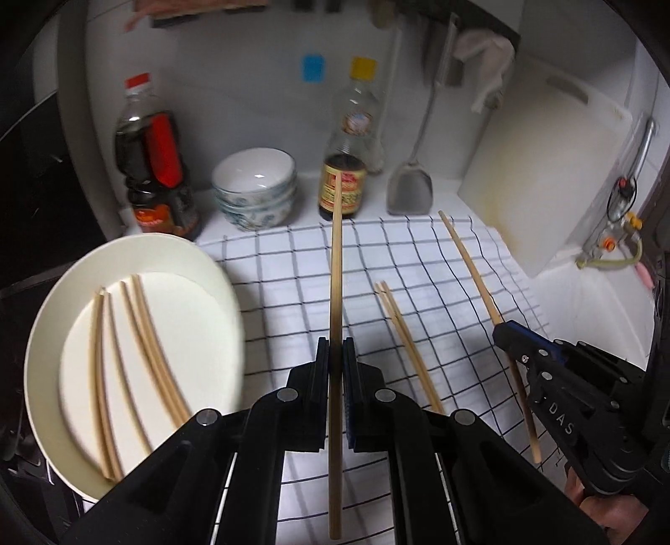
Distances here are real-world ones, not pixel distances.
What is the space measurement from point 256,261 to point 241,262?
0.069 feet

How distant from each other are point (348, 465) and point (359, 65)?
44.2 centimetres

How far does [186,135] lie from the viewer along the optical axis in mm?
306

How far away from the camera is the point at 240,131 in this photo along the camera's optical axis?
1.106ft

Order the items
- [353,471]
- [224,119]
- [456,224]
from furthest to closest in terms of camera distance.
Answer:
[456,224] → [224,119] → [353,471]

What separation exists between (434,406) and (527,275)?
34.9 centimetres

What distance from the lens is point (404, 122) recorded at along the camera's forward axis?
39.3 cm

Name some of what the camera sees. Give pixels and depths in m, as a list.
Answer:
- cream plate (138, 247): 0.246 m
- checked cloth (272, 293): 0.309 m
- hanging metal spatula (411, 188): 0.401 m
- white cutting board (541, 176): 0.330 m
- yellow-capped bottle (348, 167): 0.345 m
- red-capped dark sauce bottle (155, 167): 0.249 m

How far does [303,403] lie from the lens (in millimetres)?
76

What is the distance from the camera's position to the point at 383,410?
7.1cm

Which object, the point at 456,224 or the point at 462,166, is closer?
the point at 456,224

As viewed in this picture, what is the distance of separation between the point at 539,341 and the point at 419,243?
29.3 centimetres

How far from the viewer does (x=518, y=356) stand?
0.423 ft

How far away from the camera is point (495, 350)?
294 millimetres

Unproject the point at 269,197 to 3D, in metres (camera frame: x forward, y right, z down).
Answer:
(0.312, -0.083, -0.096)

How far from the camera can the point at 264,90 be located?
29.8cm

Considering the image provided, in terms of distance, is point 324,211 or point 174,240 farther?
point 324,211

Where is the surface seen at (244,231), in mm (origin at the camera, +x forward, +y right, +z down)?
(359, -132, -60)
